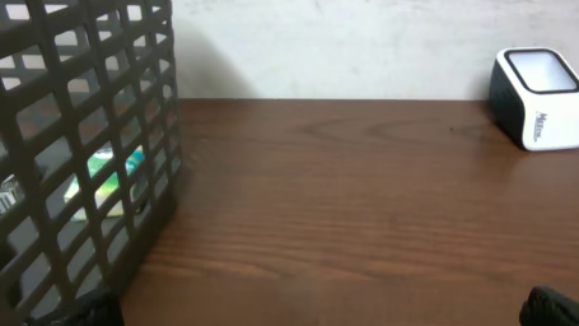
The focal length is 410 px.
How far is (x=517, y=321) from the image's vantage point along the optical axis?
275 millimetres

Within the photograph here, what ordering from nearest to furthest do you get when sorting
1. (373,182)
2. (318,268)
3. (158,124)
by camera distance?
(318,268), (158,124), (373,182)

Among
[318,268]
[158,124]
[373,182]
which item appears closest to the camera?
[318,268]

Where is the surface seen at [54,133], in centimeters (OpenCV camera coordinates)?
(-11.4, -1.5, 20.8)

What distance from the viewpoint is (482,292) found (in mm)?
298

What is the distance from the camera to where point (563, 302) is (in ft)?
0.258

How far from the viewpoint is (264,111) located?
0.589 m

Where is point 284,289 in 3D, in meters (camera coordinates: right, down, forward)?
(-0.003, 0.096, 0.313)

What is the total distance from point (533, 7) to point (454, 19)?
102mm

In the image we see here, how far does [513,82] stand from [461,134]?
85 mm

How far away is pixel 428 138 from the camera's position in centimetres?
50.1

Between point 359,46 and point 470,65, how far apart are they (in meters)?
0.160

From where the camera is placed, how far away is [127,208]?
1.019ft

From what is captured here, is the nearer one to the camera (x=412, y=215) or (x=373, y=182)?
(x=412, y=215)

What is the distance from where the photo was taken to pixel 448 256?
1.087 feet

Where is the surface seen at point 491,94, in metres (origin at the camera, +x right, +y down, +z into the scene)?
(0.271, -0.091, 0.535)

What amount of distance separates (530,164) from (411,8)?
25.3 centimetres

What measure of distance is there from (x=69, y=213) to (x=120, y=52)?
109mm

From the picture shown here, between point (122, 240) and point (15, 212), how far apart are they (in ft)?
0.437

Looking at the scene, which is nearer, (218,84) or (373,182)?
(373,182)

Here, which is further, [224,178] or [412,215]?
[224,178]

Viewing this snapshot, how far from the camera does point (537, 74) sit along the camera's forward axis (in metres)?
0.470

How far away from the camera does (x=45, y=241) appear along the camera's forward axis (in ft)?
0.692
